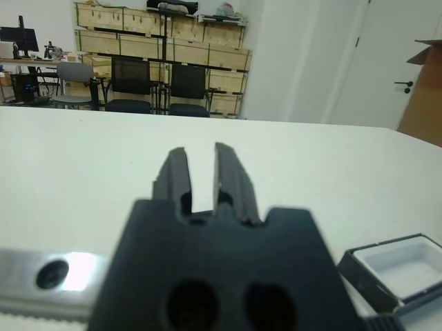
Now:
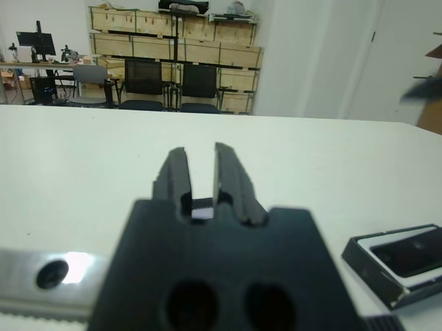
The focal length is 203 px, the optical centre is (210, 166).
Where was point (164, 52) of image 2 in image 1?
[152, 51]
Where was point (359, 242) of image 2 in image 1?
[355, 253]
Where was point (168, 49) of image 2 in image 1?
[156, 48]
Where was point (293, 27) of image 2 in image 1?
[280, 31]
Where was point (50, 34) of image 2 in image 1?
[32, 30]
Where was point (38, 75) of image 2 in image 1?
[19, 72]
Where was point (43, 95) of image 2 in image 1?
[24, 93]
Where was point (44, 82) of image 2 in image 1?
[26, 79]
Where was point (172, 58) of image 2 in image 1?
[160, 57]
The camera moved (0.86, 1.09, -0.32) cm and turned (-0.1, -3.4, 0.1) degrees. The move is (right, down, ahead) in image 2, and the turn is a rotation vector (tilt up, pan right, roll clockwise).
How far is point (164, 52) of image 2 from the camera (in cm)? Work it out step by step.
In image 1: (152, 51)
Lens distortion: small
Corrected for the turn = (152, 51) rotated by (0.1, 3.4, -0.1) degrees = (165, 52)
Parallax in x = 165 − 164 = 1 px, too small to triangulate
Depth by eye ≈ 291.0 cm
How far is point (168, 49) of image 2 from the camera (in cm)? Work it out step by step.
In image 1: (156, 48)
Lens distortion: small
Corrected for the turn = (156, 48) rotated by (0.1, 3.4, -0.1) degrees = (168, 49)
Parallax in x = 168 − 168 = 0 px, too small to triangulate
Depth by eye ≈ 290.3 cm
